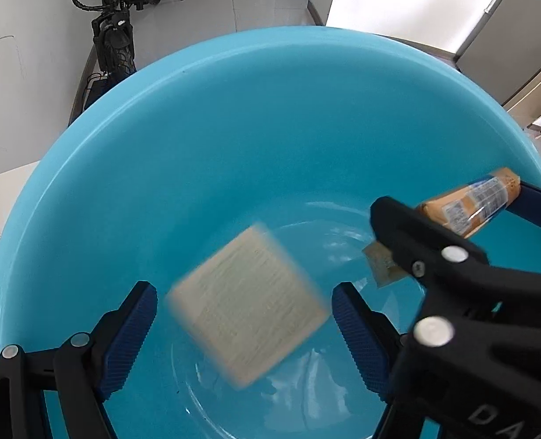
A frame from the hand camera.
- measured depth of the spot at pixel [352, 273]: 17.2 cm
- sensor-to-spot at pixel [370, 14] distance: 102.7 cm
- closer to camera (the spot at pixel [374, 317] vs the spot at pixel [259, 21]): the spot at pixel [374, 317]
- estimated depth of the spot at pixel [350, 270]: 17.2 cm
